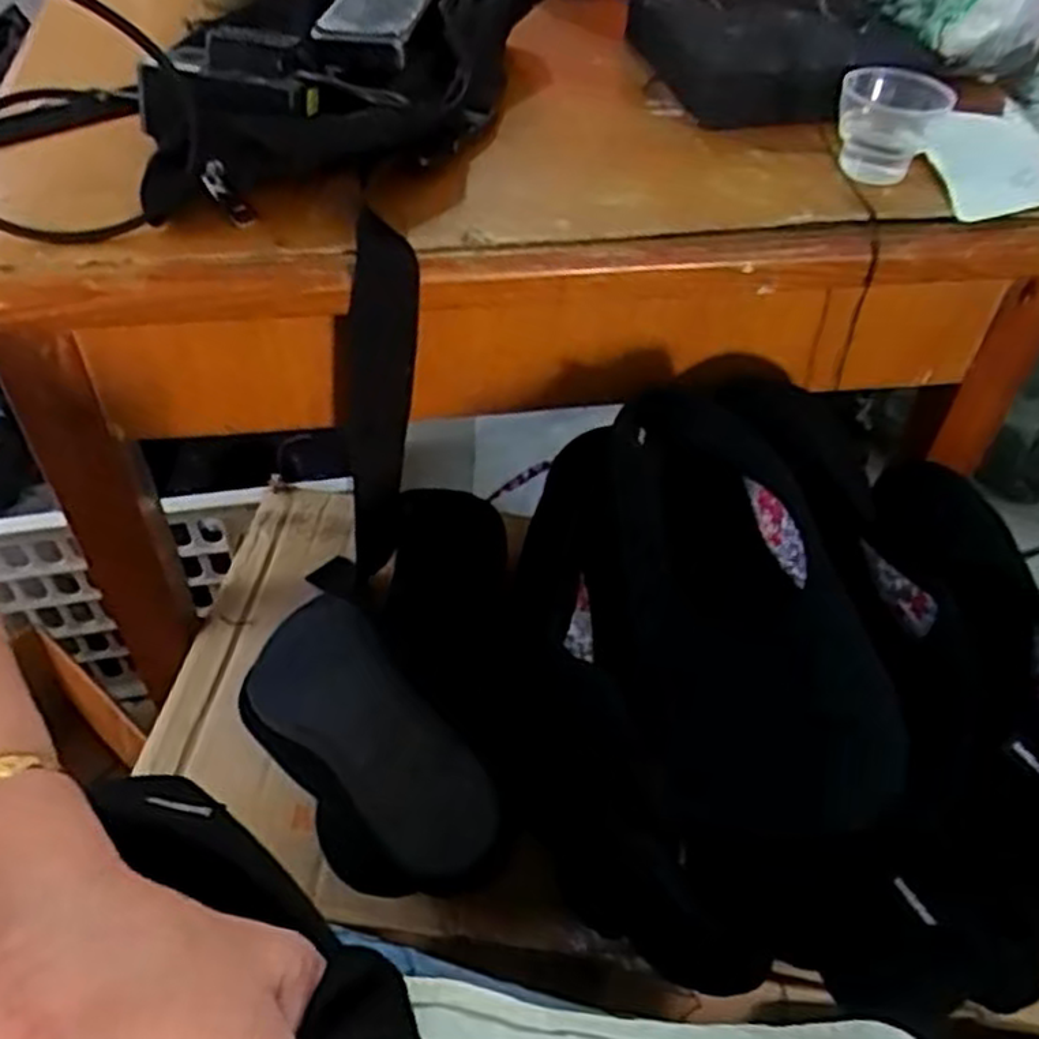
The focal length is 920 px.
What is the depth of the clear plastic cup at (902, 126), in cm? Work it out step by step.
Endpoints: (895, 67), (895, 185)
Actual size ~ 6.3 cm
Size in pixels = 185 - 67 = 118 px
Depth = focal length * actual size / size in pixels = 920 * 6.3 / 118 = 49.1 cm
